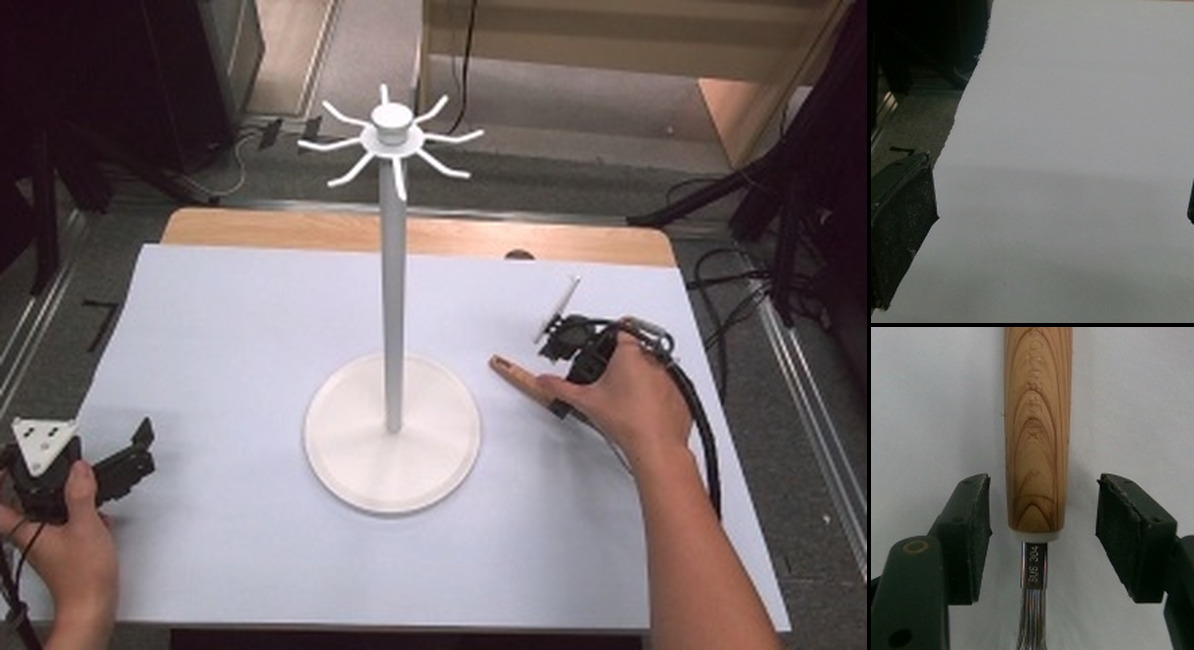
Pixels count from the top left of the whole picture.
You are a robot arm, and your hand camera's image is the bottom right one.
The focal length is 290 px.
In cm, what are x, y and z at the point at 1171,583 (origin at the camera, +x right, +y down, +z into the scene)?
(3.3, 2.2, 6.9)

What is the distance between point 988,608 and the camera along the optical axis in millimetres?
134

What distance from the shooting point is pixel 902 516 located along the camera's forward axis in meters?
0.12

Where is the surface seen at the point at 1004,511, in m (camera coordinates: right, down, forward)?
(-0.012, 0.010, 0.124)

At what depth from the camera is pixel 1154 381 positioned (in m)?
0.11

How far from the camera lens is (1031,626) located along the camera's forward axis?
0.327 feet

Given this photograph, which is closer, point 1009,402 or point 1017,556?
point 1009,402

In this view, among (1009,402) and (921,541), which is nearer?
(921,541)

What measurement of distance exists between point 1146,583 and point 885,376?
0.378ft

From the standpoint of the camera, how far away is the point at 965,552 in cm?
6.8

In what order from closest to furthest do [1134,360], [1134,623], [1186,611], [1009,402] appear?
[1186,611] < [1009,402] < [1134,360] < [1134,623]

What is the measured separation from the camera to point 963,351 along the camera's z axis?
11.0 cm

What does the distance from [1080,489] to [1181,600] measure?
63mm

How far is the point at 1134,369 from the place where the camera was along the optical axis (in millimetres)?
112

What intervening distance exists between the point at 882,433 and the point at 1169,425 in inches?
4.52

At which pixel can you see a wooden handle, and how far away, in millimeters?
(1038, 428), 96 millimeters

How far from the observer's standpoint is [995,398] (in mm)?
114

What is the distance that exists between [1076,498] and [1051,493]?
0.03 metres
